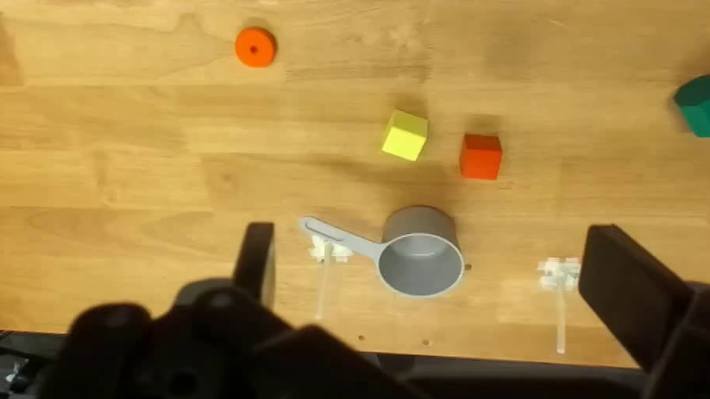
Please tell me the depth of the green block @ x=708, y=106 as seen from the camera. [m] No need to be exact. Digits only.
0.48
Please tell me the depth of the gray measuring cup @ x=422, y=261 as seen from the camera. [m] No need to be exact. Digits only.
0.63
Please tell me the depth of the red cube @ x=480, y=158 as seen from the camera. [m] No need to be exact. Digits only.
0.54
Please tell me the depth of the spot at pixel x=251, y=183 as seen from the camera. [m] No need to be exact. Digits only.
0.61
Please tell me the depth of the spot at pixel x=255, y=257 as seen from the camera. [m] No need to be exact. Digits only.
0.13
